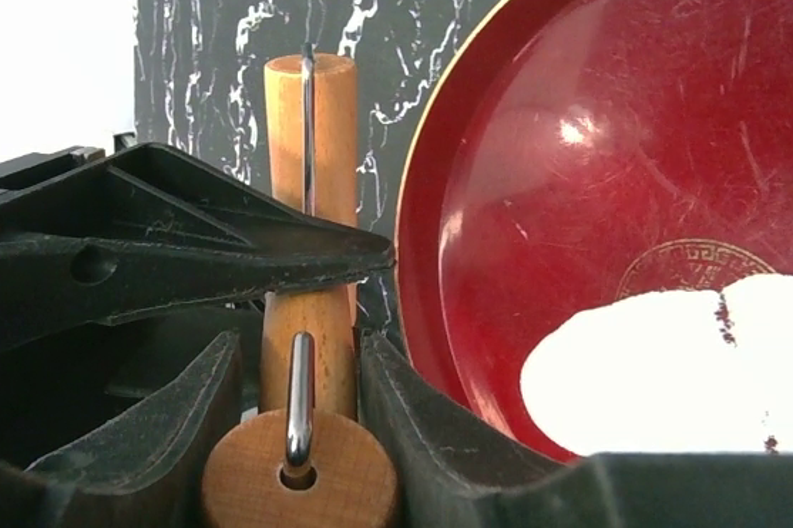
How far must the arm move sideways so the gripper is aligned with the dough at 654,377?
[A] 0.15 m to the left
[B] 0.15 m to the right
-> B
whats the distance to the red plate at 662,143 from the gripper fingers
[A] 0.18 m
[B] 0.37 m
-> A
